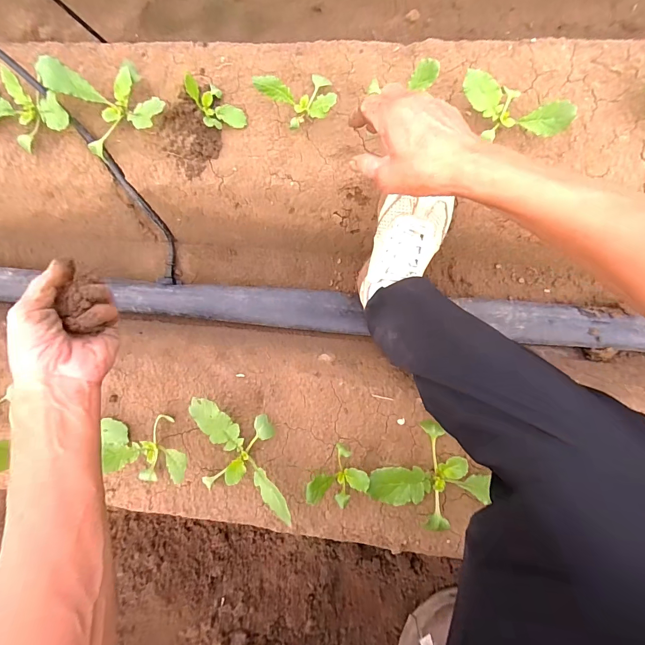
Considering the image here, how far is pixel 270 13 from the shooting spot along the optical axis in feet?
2.196

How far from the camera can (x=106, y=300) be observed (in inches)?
13.36

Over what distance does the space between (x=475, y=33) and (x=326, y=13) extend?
0.276 metres

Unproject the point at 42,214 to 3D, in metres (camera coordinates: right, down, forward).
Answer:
(-0.513, -0.197, 0.642)

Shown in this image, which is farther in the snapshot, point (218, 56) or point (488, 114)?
point (218, 56)

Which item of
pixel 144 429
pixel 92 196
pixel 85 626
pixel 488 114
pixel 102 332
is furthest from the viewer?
pixel 92 196

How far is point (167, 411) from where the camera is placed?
513mm

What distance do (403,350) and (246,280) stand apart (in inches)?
14.25

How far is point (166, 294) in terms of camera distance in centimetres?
62.7

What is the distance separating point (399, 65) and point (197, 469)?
2.097 feet

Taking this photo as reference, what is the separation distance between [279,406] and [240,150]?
1.237ft

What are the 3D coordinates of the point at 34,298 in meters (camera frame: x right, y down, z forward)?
(-0.247, -0.020, 0.301)

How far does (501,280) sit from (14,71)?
2.637 ft

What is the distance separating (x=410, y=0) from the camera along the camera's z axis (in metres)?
0.633

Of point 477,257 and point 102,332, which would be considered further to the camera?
point 477,257

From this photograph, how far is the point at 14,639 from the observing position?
22.2 centimetres

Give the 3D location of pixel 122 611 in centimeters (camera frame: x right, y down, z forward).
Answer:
(-35.4, 51.4, 62.3)

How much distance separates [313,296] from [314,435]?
245 millimetres

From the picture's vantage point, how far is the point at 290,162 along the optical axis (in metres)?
0.504

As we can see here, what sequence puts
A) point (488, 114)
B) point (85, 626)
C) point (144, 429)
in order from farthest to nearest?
1. point (144, 429)
2. point (488, 114)
3. point (85, 626)

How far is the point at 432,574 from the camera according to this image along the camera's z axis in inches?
22.97

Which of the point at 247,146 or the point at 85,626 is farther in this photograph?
the point at 247,146

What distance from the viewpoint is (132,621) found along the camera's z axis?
0.630m
